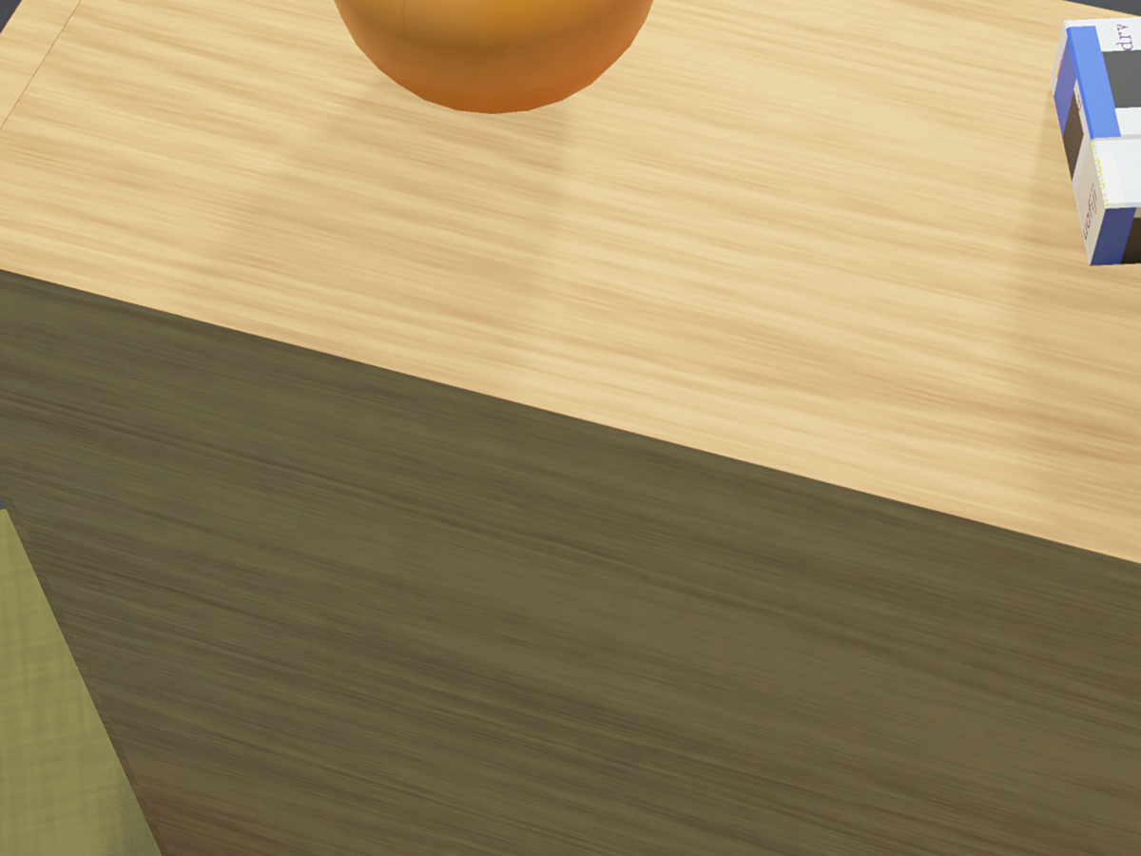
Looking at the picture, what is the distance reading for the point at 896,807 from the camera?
0.62 metres

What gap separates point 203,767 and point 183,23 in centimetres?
29.6

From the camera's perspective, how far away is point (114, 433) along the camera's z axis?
0.59 m

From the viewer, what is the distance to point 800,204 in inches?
21.53

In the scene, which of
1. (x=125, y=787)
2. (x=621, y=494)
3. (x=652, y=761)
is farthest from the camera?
(x=125, y=787)

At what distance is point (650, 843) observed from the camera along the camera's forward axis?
70.2 centimetres

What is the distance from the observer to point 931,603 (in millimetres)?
529

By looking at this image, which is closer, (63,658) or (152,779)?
(152,779)

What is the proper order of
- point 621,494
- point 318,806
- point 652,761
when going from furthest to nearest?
point 318,806
point 652,761
point 621,494

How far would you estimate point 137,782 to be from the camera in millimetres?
809

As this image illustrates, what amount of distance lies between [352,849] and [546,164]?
33.2cm

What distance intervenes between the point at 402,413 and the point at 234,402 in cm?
5.0

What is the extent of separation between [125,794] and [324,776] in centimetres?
21.7

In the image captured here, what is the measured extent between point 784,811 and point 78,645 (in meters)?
0.24

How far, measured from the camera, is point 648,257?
539 millimetres

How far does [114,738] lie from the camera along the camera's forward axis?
790 millimetres

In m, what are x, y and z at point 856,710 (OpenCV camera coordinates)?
(0.076, 0.075, 0.585)

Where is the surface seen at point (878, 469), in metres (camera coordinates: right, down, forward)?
(0.070, 0.009, 0.503)

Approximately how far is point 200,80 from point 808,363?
0.18 m

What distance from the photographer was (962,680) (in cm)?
55.4

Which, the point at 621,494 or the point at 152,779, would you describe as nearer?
the point at 621,494

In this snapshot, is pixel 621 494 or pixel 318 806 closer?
pixel 621 494

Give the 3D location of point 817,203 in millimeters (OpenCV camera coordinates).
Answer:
(62, -56, 547)
